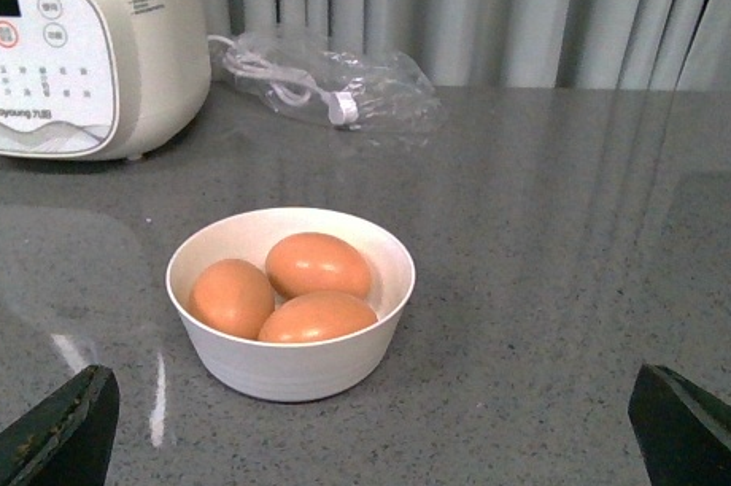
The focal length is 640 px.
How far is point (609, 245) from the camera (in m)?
0.415
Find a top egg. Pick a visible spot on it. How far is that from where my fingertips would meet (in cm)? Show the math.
Where the fingertips would meet: at (361, 383), depth ≈ 10.0 cm
Top egg: at (307, 261), depth ≈ 32.7 cm
Ahead = object depth - fingertip depth = 32.7 - 10.0 = 22.7 cm
Right of the fingertips ≈ -1.0 cm
Down from the fingertips ≈ -1.2 cm
Straight-line distance = sqrt(ahead^2 + right^2 + down^2) = sqrt(22.7^2 + (-1.0)^2 + (-1.2)^2) = 22.8 cm
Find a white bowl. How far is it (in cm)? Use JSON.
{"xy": [263, 369], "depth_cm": 27.1}
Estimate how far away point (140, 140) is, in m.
0.502
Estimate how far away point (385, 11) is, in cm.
68.4
